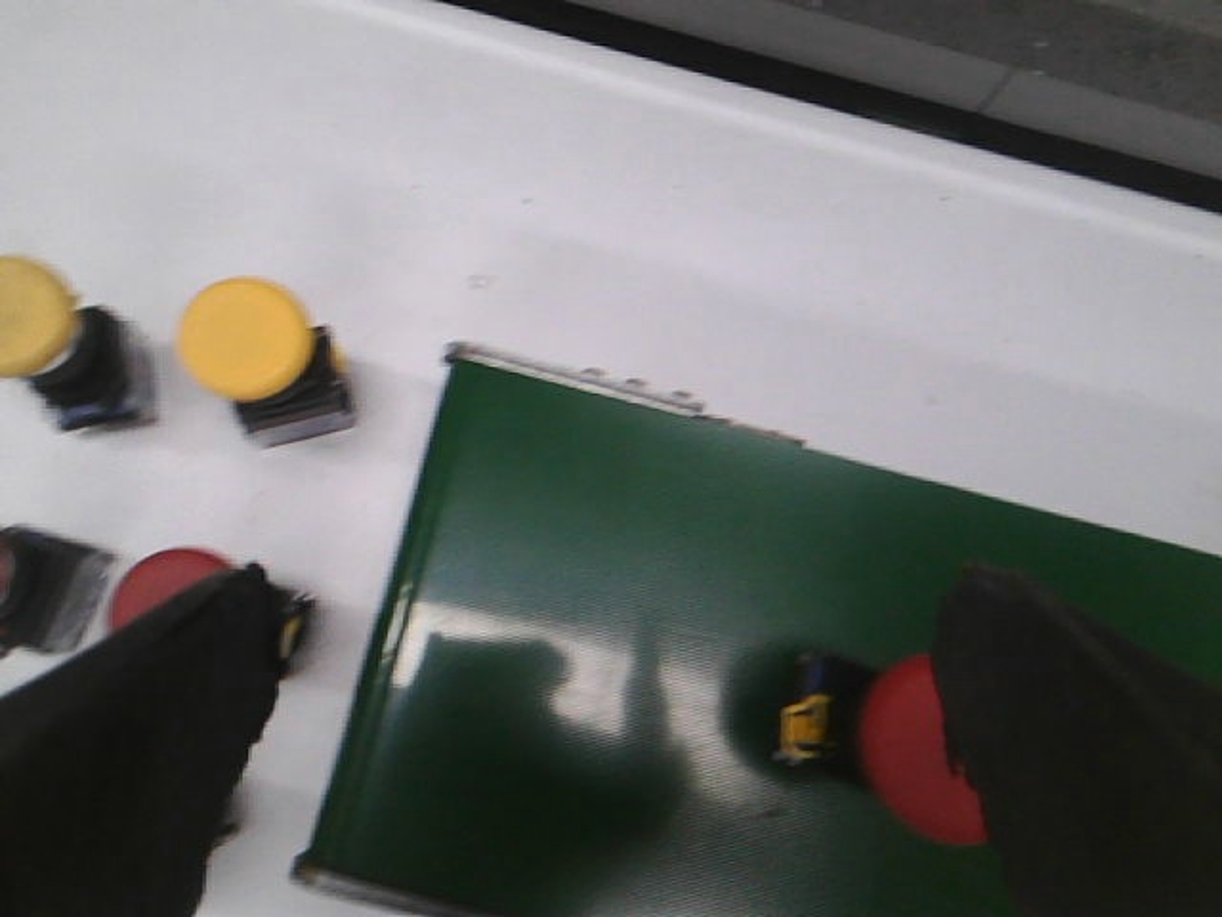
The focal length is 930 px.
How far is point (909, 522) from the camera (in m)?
0.28
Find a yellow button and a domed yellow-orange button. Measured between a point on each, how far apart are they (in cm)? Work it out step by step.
Yellow button: pixel (35, 300), depth ≈ 26.6 cm
Domed yellow-orange button: pixel (243, 335), depth ≈ 27.0 cm
Gap in the image plane ≈ 5.7 cm
Depth gap = 27.0 - 26.6 = 0.4 cm
Distance = √(gap in the image plane² + depth gap²) = √(5.7² + 0.4²) = 5.7 cm
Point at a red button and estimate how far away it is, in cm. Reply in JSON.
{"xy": [909, 774], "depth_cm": 21.3}
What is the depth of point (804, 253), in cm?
37.6
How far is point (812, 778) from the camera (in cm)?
26.1
